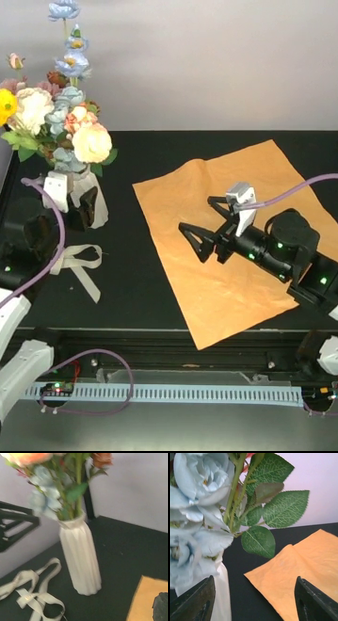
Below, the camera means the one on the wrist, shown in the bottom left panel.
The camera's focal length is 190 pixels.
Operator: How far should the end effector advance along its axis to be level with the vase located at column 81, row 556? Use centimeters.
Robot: 33.6cm
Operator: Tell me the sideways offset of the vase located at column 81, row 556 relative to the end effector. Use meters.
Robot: right by 0.047m
